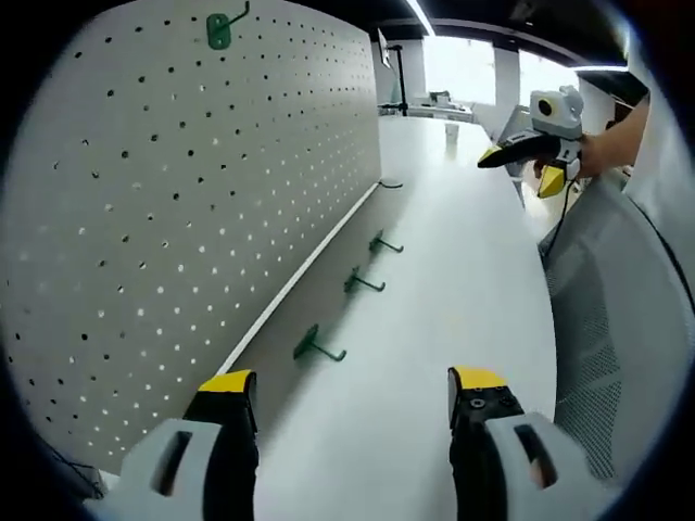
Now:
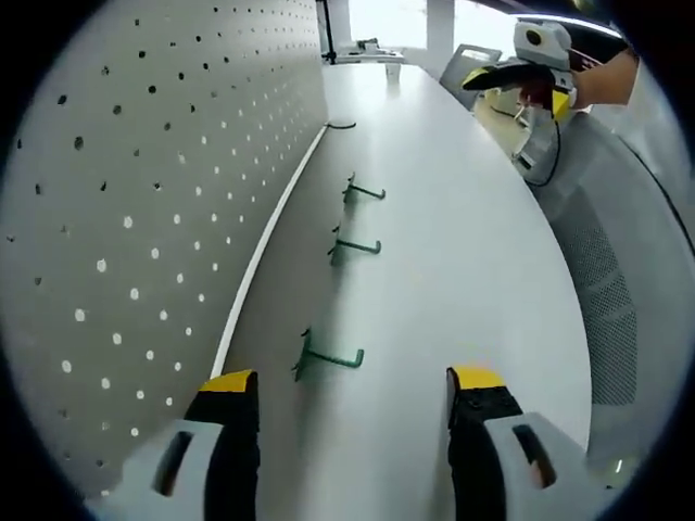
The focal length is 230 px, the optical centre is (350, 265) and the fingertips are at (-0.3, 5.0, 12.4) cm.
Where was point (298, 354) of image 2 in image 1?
[303, 342]
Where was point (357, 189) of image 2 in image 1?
[382, 242]
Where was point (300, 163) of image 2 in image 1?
[345, 215]
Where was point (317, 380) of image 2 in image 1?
[309, 362]
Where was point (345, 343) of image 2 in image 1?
[337, 344]
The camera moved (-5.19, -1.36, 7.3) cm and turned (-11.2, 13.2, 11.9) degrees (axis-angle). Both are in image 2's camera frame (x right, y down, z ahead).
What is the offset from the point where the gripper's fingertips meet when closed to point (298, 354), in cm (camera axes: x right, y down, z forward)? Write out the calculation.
Same point in image 1: (303, 342)
Lens distortion: small
Without the rotation = (303, 342) rotated by (11.2, -13.2, -11.9) degrees = (261, 312)
Parallax in y = 312 - 354 = -42 px
Pixels from centre = 312 - 265 = 47 px
Depth = (focal length × move down - pixels from centre × move ahead) / parallax = (230 × (-1.36) - 47 × 7.3) / (-42) = (-312.8 - 343.1) / (-42) = -655.9 / (-42) = 15.6 cm
Right of the camera ≈ -3.7 cm
Down from the camera ≈ 6.5 cm
Offset = (right, down, depth) - fingertips = (-3.7, 6.5, 15.6) - (-0.3, 5.0, 12.4) = (-3.4, 1.5, 3.2) cm
If I closed now, would that point be between the fingertips? no
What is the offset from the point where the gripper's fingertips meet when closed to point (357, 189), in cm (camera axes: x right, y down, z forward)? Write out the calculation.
Same point in image 1: (382, 242)
Lens distortion: small
Without the rotation = (382, 242) rotated by (11.2, -13.2, -11.9) degrees = (319, 195)
Parallax in x = 319 - 357 = -38 px
Pixels from centre = 319 - 350 = -31 px
Depth = (focal length × move right - pixels from centre × move ahead) / parallax = (230 × (-5.19) - (-31) × 7.3) / (-38) = (-1193.7 - (-226.3)) / (-38) = -967.4 / (-38) = 25.5 cm
Right of the camera ≈ 0.9 cm
Down from the camera ≈ -8.7 cm
Offset = (right, down, depth) - fingertips = (0.9, -8.7, 25.5) - (-0.3, 5.0, 12.4) = (1.2, -13.7, 13.1) cm
If I closed now, would that point be between the fingertips? no
